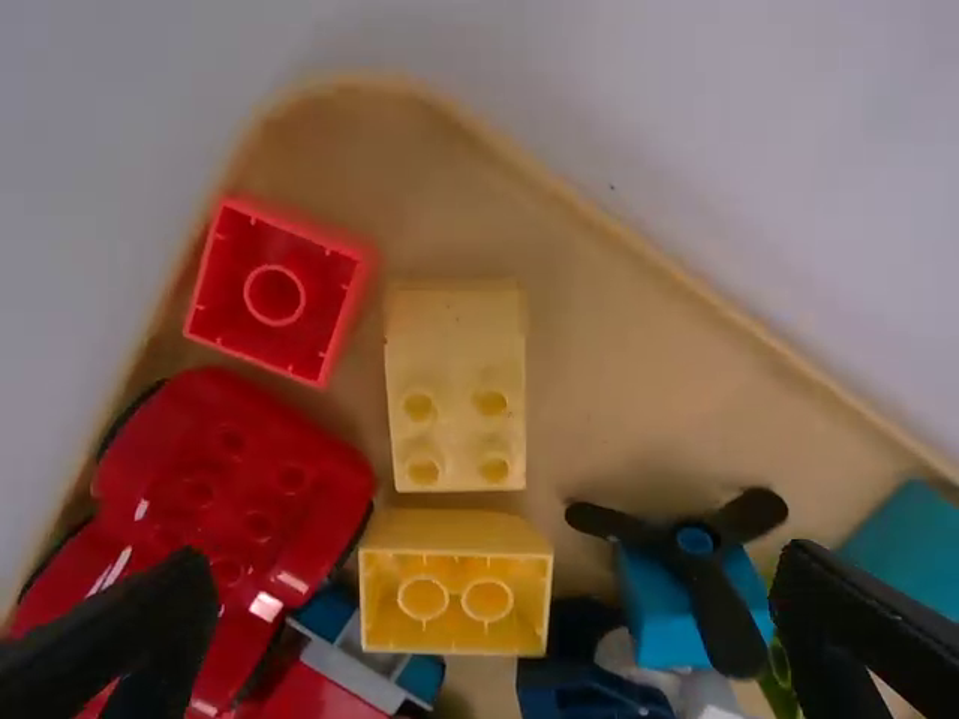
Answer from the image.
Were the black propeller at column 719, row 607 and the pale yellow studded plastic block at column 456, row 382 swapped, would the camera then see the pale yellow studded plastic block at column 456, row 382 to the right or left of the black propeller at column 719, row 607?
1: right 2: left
1
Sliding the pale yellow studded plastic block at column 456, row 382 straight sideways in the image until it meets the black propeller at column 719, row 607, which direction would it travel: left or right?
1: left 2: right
2
